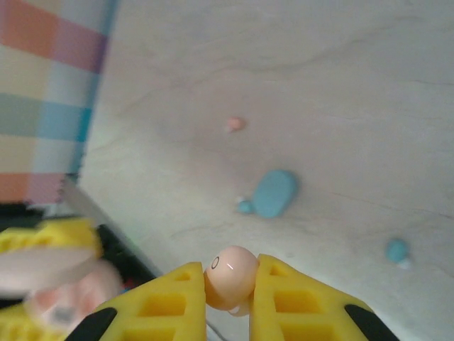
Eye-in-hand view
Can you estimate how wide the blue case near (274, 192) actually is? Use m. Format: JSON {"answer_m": 0.041}
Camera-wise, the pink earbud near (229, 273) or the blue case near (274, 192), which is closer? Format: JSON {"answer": "pink earbud"}
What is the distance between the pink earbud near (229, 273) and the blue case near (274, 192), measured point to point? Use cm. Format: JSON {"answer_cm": 24.5}
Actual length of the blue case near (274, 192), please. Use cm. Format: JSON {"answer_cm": 6.3}
